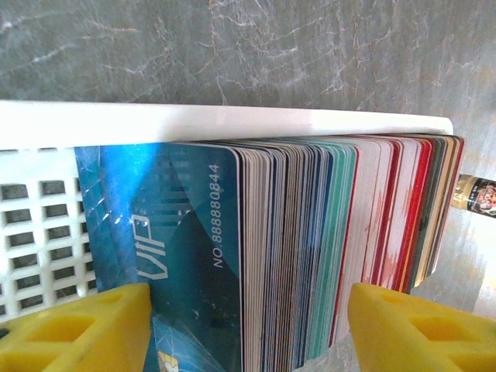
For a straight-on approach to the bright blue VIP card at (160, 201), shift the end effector 25 millimeters to the left and 33 millimeters up.
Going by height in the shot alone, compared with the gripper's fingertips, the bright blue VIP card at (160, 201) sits higher.
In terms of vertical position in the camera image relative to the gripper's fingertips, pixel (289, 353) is further down.
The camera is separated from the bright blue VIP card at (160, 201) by 81 millimeters.
